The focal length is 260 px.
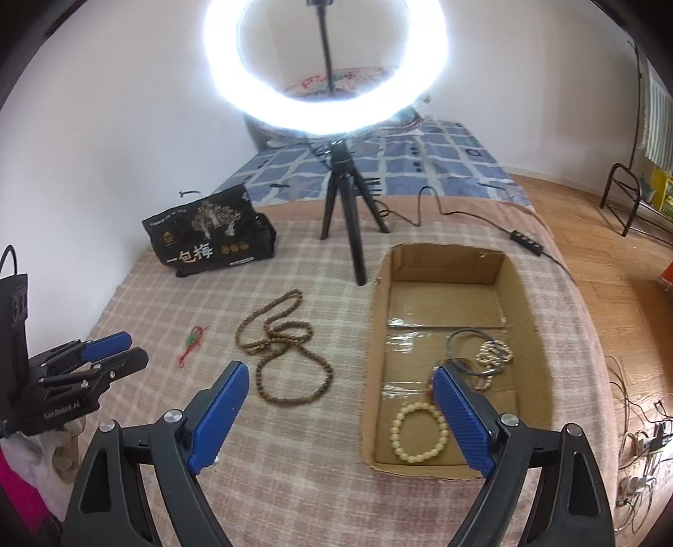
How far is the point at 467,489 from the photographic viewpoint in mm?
172

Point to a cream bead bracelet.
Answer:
(419,434)

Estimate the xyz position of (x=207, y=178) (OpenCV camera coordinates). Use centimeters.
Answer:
(-47.6, -41.3, 78.7)

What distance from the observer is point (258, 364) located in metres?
0.30

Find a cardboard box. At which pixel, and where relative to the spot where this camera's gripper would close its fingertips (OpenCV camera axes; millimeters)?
[526, 312], offset (208, -15, 104)

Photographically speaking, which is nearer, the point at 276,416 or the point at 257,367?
the point at 276,416

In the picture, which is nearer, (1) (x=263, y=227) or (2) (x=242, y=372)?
(2) (x=242, y=372)

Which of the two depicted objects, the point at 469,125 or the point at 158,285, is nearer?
the point at 158,285

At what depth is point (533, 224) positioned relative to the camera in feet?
1.38

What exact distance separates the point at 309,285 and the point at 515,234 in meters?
0.38

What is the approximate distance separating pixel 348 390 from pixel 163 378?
0.28 m

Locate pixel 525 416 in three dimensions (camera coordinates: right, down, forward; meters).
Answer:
(0.192, 0.127, 0.191)

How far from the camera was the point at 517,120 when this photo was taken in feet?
3.36

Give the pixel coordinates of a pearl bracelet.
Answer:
(494, 354)

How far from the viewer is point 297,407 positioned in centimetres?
26.4

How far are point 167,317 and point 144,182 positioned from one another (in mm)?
447

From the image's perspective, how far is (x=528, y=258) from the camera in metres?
0.36

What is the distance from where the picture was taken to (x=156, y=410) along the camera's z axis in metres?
0.27

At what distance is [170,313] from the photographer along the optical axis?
15.59 inches

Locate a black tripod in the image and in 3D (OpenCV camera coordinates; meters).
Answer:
(351,217), at (0.017, -0.103, 0.349)

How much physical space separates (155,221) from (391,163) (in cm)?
66.6
